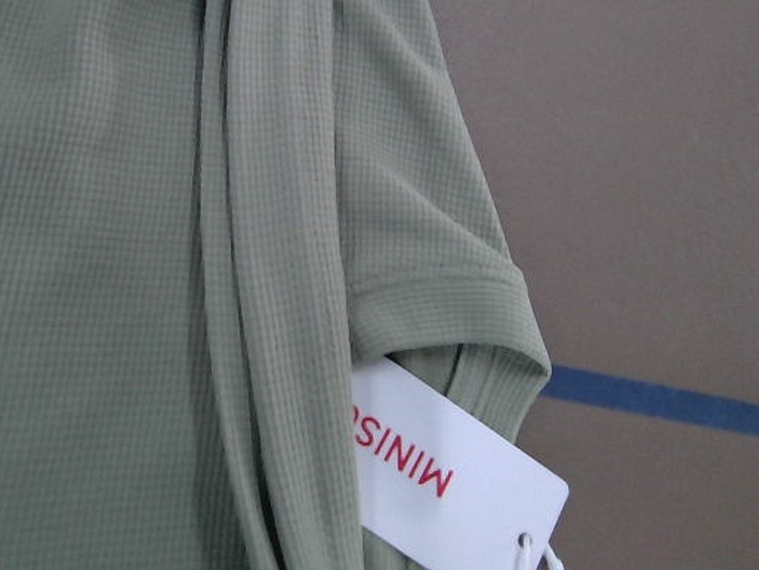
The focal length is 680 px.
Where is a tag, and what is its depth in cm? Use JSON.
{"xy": [451, 495], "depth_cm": 18.4}
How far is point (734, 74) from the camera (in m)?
0.244
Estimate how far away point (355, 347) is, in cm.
18.4
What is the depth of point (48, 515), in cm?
16.1
